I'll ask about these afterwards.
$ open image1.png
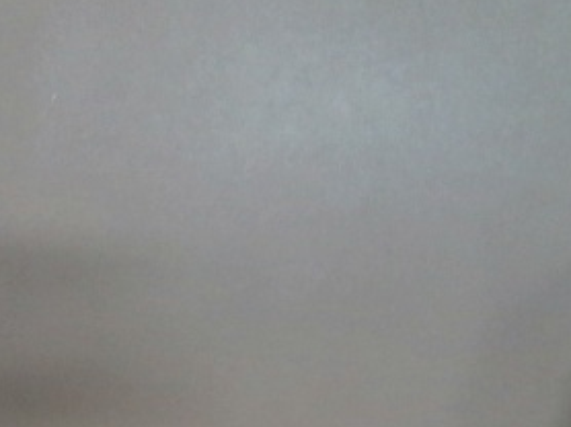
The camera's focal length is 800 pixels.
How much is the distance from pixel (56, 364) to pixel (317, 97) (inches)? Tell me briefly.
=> About 9.9 inches apart.
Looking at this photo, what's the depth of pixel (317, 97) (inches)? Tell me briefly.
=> Around 21.3 inches.
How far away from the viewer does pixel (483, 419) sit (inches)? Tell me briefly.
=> That's 22.6 inches.
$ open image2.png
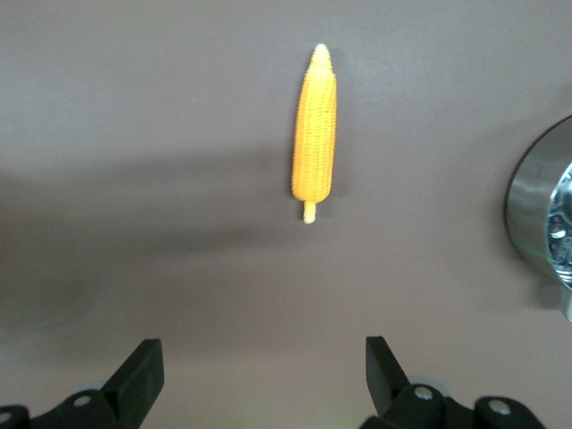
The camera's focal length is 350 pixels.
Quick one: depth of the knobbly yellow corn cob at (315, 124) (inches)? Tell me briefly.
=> Its depth is about 15.8 inches.
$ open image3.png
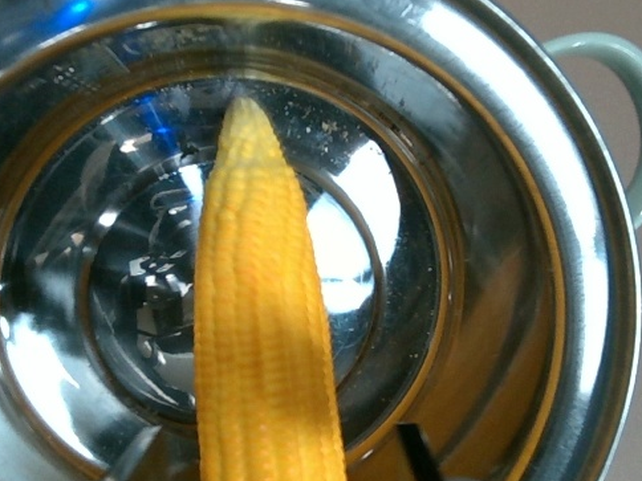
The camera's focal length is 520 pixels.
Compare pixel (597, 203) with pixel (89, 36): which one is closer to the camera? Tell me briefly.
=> The nearer one is pixel (89, 36).
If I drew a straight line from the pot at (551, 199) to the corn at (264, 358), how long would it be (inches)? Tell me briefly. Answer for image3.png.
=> The distance is about 3.8 inches.
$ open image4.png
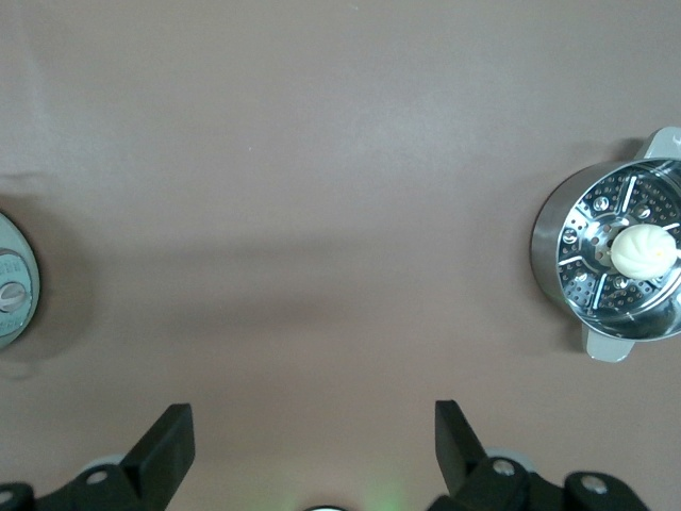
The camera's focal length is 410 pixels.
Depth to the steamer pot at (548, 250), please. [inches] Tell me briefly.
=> 21.5 inches from the camera.
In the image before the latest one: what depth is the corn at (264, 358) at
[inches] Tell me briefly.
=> I'd estimate 5.8 inches.
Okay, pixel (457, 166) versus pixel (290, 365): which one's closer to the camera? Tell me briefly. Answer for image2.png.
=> Pixel (457, 166) is the nearer one.
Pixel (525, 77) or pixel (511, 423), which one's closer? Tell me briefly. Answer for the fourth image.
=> Pixel (525, 77) sits closer.
